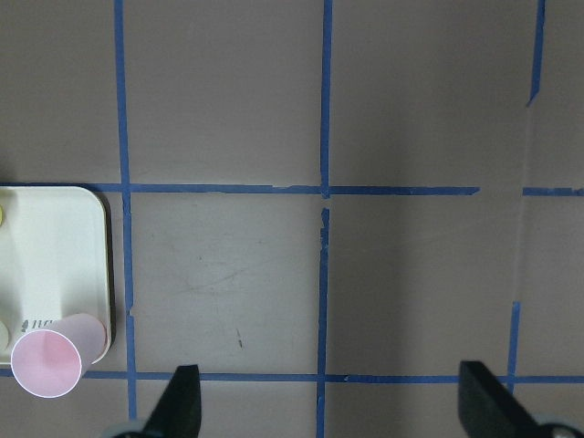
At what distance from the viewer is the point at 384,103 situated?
0.496m

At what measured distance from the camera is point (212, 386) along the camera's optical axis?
1.784 ft

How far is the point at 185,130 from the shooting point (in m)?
0.502

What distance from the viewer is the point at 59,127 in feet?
1.650

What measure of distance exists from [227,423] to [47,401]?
0.775 ft

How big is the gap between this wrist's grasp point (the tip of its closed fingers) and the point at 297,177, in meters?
0.365

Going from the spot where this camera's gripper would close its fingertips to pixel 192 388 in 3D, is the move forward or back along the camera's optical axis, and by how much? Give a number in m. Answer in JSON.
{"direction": "back", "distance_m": 0.026}

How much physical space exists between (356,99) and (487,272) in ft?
0.872

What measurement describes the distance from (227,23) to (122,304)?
36.3cm

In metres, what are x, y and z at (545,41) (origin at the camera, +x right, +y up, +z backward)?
(0.289, 0.207, -0.486)

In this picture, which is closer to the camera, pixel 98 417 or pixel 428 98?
pixel 428 98

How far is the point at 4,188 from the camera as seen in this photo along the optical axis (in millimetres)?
509

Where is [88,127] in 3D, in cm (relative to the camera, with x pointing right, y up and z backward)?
(-24.5, 11.1, -50.3)

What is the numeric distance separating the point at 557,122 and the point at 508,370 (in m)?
0.311

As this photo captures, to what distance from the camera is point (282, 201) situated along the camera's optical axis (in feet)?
1.681

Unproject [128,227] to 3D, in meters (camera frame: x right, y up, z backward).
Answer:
(-0.204, -0.008, -0.518)

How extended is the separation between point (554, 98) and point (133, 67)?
49.3 centimetres

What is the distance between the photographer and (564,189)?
0.508 m

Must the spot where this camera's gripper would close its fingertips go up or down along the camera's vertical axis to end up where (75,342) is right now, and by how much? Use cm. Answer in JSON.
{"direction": "down", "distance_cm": 7.4}

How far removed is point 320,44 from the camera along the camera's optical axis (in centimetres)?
48.8

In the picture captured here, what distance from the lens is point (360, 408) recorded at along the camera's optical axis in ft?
1.790

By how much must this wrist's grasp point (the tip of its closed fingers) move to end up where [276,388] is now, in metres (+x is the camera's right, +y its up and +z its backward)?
(-0.036, -0.158, -0.383)

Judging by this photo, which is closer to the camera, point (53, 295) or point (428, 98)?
point (428, 98)

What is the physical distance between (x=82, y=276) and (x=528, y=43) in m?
0.601
